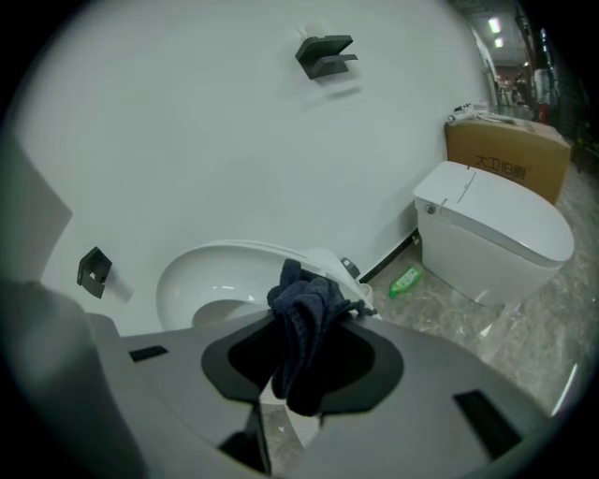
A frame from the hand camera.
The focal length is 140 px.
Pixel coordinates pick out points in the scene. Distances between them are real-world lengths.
How far is it from the spot at 207,190 over to the spot at 363,338?

47.3 centimetres

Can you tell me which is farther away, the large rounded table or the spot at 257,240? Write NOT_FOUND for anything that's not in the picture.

NOT_FOUND

Point to the cloth. Write NOT_FOUND for anything that's not in the picture.

302,310

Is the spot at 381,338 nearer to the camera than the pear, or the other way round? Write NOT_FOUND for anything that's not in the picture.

NOT_FOUND

Distance between the spot at 317,182 and the spot at 349,173 please

13.6 centimetres

